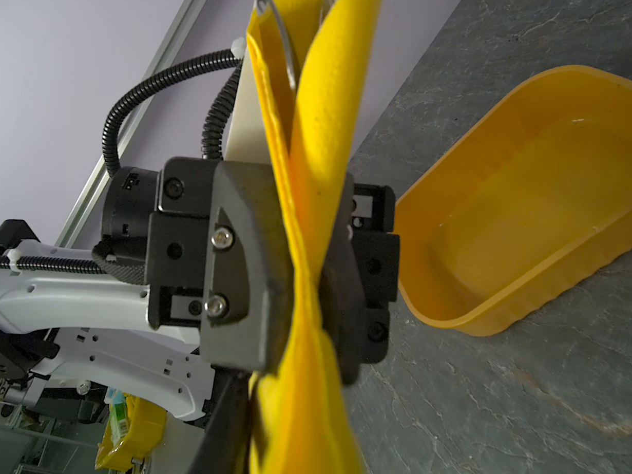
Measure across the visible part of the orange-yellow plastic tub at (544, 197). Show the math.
True span ≈ 16.9 cm
Opposite edges: (487, 113), (592, 274)
Apparent span = √((592 − 487)² + (274 − 113)²) = 192 px
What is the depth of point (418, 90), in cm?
60.2
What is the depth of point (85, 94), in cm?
58.9
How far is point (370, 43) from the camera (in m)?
0.07
